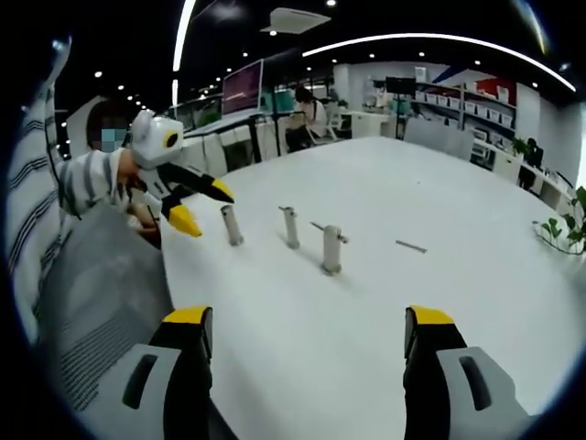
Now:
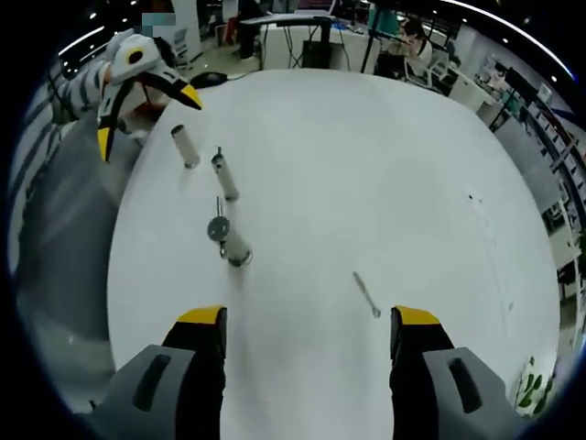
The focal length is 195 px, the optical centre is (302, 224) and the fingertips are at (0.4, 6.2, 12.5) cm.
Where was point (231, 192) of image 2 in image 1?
[294, 241]
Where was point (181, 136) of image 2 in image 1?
[229, 214]
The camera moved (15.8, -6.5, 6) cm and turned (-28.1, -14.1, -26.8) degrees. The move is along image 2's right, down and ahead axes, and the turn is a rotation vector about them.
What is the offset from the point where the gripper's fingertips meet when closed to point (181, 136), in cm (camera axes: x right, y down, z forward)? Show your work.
Same point in image 1: (229, 214)
Lens distortion: too large to triangulate
Depth by eye ≈ 18.7 cm
Right of the camera ≈ -14.8 cm
Down from the camera ≈ -10.8 cm
From the fingertips = (right, down, depth) − fingertips = (-14.8, -10.8, 18.7) − (0.4, 6.2, 12.5) = (-15.2, -17.0, 6.2) cm
Between the fingers? no
